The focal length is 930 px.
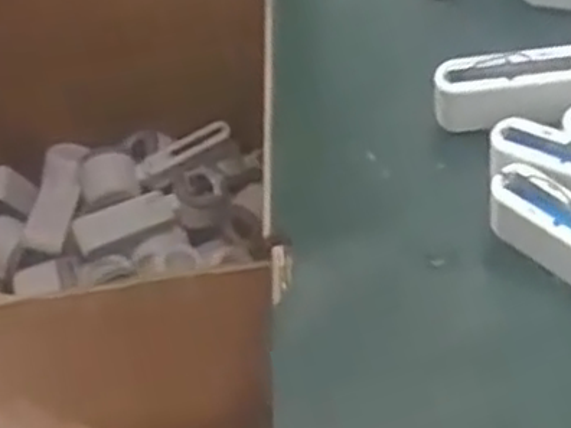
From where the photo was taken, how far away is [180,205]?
0.990m

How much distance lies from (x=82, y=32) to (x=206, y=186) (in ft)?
0.673

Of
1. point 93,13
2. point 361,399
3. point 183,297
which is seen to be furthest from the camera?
point 93,13

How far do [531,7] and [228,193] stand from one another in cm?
51.3

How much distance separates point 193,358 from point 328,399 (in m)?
0.198

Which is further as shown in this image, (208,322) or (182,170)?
(182,170)

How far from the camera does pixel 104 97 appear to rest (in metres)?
1.064

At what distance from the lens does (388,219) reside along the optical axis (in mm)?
484

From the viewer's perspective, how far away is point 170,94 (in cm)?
106.0

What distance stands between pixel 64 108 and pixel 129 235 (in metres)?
0.193

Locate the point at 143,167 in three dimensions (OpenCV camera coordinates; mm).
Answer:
(-148, -49, 984)

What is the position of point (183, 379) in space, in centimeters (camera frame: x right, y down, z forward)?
(-6.7, 11.1, 63.2)

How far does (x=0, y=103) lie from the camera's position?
3.479 ft

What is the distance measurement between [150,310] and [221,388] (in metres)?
0.080

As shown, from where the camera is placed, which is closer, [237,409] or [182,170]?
[237,409]

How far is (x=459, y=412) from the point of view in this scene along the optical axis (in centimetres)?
44.4

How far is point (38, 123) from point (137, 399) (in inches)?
21.27

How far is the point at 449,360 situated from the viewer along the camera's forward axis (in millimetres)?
454

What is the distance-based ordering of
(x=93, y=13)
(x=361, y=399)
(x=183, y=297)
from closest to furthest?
(x=361, y=399) < (x=183, y=297) < (x=93, y=13)

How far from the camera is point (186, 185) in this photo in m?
1.005

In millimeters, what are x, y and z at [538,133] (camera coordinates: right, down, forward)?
(125, -40, 452)

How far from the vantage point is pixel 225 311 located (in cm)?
60.0

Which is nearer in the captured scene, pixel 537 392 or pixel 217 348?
pixel 537 392
